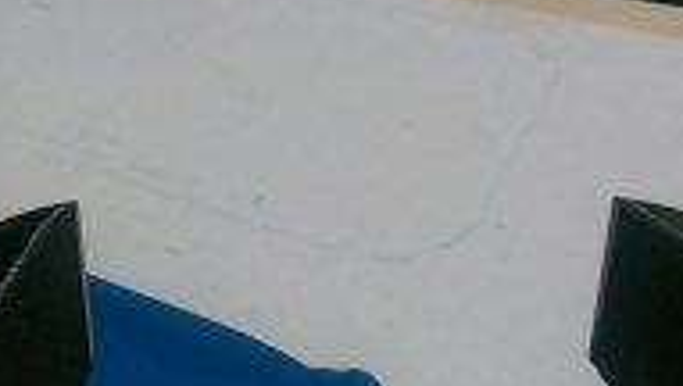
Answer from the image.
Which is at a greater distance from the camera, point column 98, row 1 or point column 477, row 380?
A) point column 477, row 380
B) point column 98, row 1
B
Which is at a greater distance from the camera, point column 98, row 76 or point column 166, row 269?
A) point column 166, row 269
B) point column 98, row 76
B
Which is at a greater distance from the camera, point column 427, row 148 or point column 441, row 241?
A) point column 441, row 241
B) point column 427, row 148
B
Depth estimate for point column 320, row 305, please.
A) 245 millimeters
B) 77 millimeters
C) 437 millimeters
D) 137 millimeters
A
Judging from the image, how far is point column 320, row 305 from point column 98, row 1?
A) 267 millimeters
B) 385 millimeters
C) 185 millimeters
A
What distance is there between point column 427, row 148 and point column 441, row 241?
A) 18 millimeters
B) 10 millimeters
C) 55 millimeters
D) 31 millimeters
C
